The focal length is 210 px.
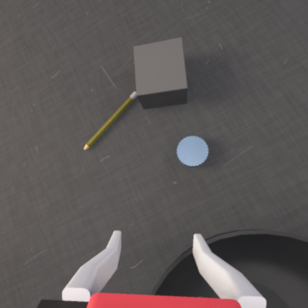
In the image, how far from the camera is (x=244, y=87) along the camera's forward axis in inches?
9.85

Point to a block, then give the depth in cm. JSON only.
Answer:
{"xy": [160, 74], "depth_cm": 22.3}

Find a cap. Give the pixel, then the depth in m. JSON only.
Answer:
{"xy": [192, 151], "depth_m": 0.233}

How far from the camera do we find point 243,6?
26.7 centimetres

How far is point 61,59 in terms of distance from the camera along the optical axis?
0.956 feet

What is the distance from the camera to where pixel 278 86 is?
245mm

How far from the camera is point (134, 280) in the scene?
23.1 cm

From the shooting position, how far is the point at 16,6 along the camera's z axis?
0.319m

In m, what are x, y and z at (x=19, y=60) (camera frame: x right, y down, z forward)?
(-0.202, -0.139, 0.301)

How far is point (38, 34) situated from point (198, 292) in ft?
1.297

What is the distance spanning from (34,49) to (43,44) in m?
0.016

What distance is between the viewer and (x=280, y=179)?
0.230m

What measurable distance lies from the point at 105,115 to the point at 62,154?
7.5 centimetres

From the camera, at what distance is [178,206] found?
0.782 ft

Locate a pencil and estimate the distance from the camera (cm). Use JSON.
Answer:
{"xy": [111, 120], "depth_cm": 25.9}

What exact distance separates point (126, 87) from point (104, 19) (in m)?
0.112

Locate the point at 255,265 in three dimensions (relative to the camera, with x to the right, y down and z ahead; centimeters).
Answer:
(9.7, 10.9, 21.3)
